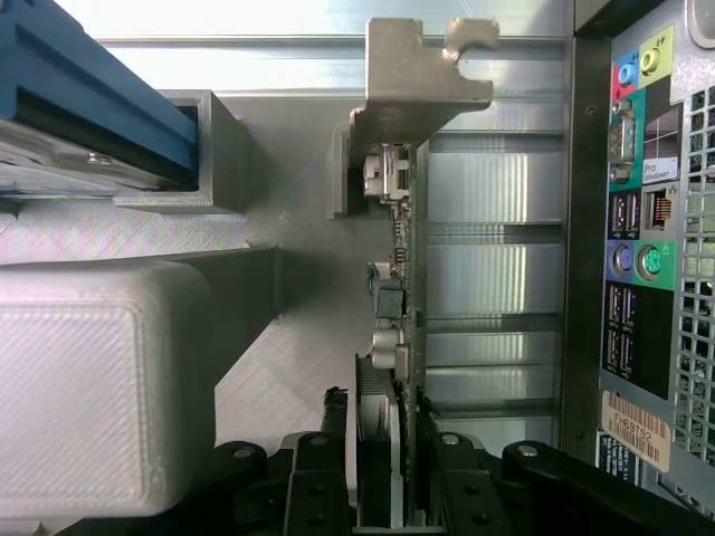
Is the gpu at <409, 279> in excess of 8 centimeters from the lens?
yes
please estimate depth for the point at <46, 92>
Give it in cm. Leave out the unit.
7.4
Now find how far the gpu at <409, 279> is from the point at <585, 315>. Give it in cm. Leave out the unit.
10.1
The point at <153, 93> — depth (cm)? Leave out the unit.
11.4
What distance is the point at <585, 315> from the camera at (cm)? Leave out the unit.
18.0
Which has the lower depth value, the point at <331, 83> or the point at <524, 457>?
point at <524, 457>
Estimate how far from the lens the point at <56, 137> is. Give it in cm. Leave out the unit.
8.1
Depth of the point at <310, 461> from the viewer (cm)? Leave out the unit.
9.5
